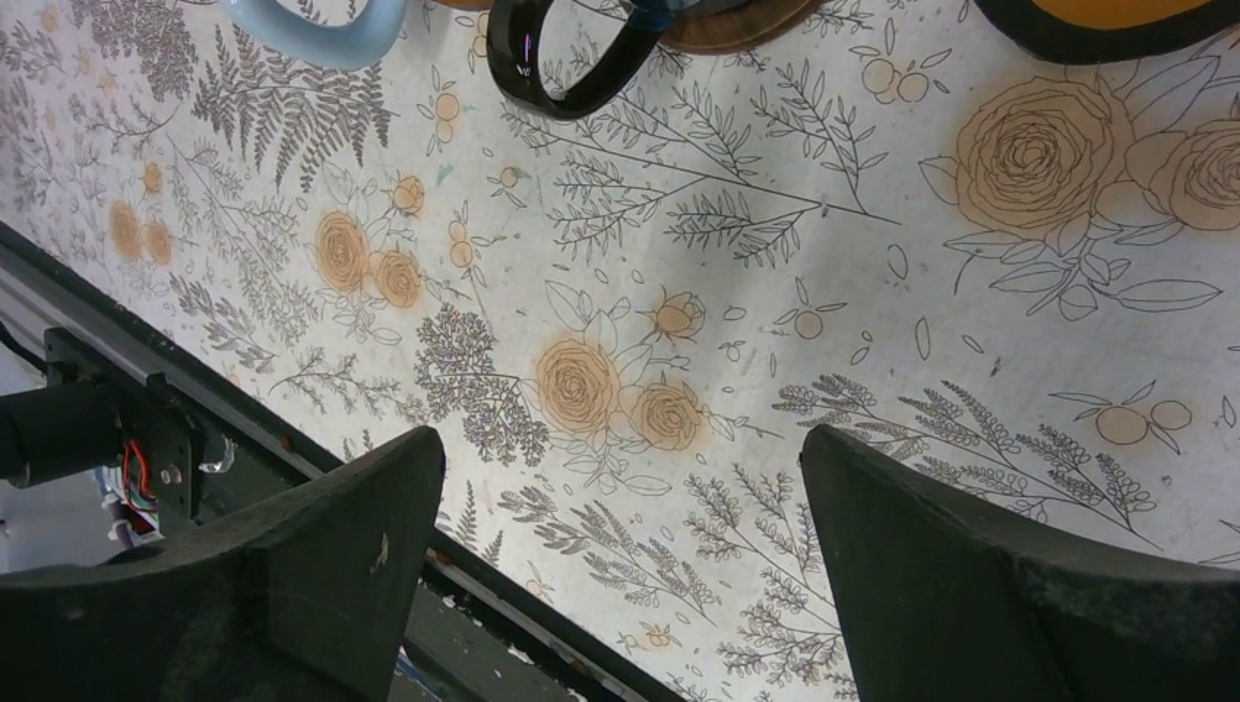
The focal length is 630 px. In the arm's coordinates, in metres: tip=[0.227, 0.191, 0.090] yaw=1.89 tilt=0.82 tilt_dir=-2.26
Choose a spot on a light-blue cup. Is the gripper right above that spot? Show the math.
Light-blue cup: pixel (347, 47)
Where the gripper would land: (746, 366)
Error right in the picture ≈ -0.134 m
Error up in the picture ≈ 0.112 m
Picture right, in the arm's axes = (cos(yaw), sin(yaw)) = (cos(1.89), sin(1.89)) = (-0.314, 0.949)
Picture up, in the arm's axes = (-sin(yaw), cos(yaw)) = (-0.949, -0.314)
Move = error right · picture right + error up · picture up = -0.134 · (-0.314, 0.949) + 0.112 · (-0.949, -0.314) = (-0.064, -0.162) m
New position = tip + move = (0.227, 0.191) + (-0.064, -0.162) = (0.163, 0.029) m
Distance to move = √((-0.064)² + (-0.162)²) = 0.174 m
Lined up (within 0.02 m)? 0.174 ≥ 0.02, so no
